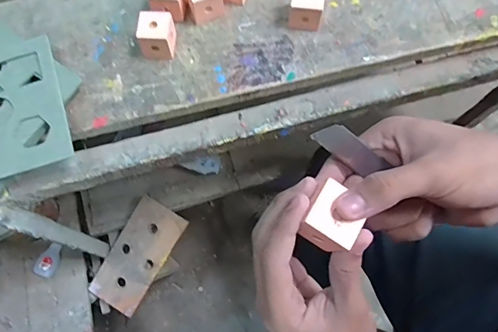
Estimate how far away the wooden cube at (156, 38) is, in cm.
38.8
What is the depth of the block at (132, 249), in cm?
66.2
